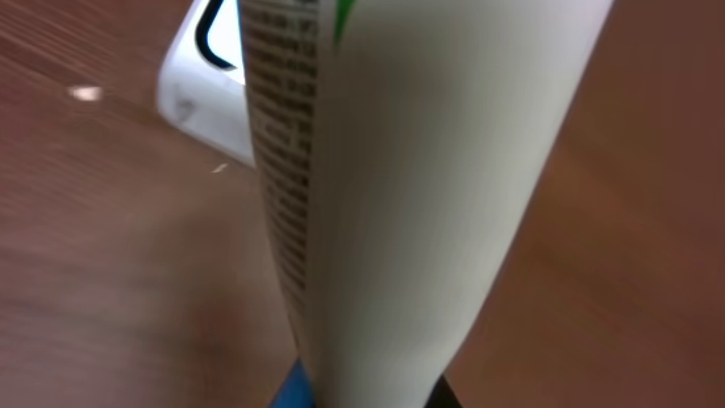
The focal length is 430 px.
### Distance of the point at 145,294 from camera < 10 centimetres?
nope

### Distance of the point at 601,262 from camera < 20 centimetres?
nope

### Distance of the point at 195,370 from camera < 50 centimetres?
yep

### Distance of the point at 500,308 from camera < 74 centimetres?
yep

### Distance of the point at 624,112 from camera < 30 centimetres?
nope

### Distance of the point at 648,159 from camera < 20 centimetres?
nope

